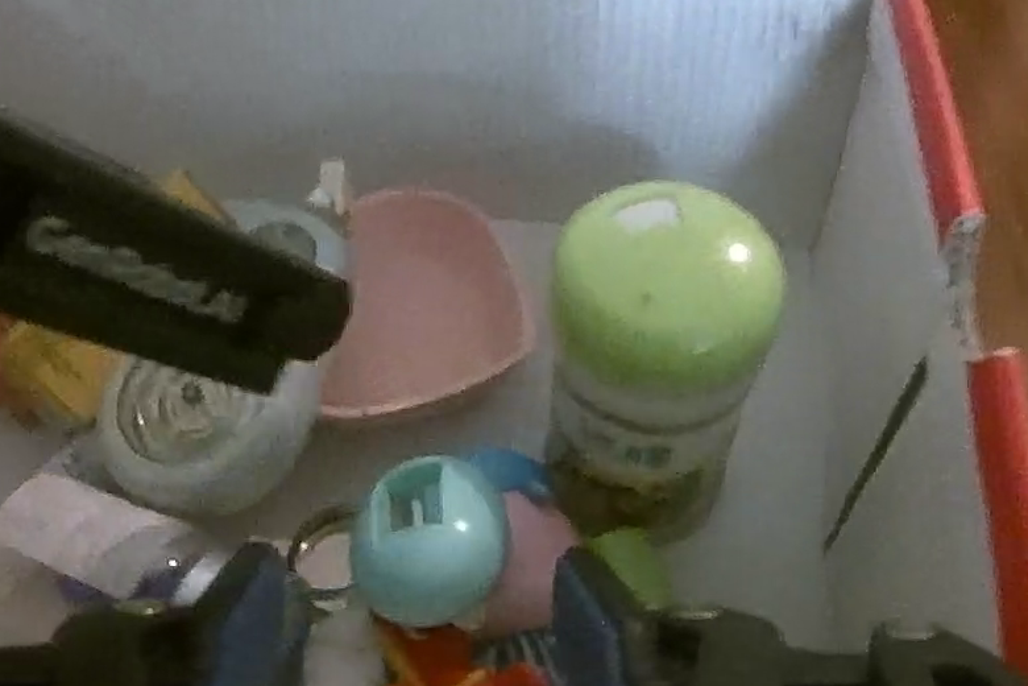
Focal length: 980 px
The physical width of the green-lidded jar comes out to 0.039m.
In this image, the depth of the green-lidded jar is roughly 0.171m.
